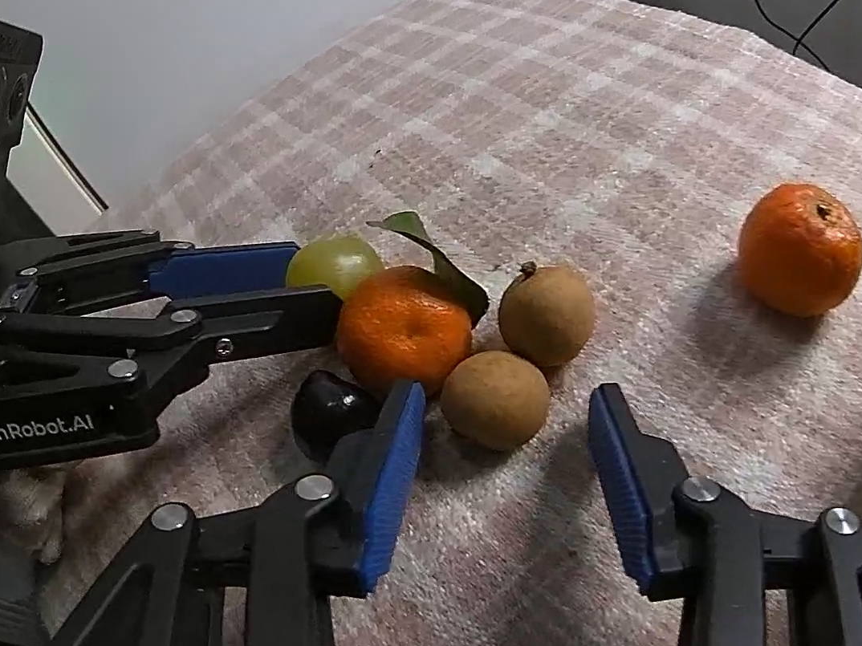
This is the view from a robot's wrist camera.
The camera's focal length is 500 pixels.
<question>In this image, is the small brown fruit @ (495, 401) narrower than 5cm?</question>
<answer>yes</answer>
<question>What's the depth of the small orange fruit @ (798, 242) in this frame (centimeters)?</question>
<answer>11.4</answer>
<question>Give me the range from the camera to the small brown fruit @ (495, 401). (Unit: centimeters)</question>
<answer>11.4</answer>
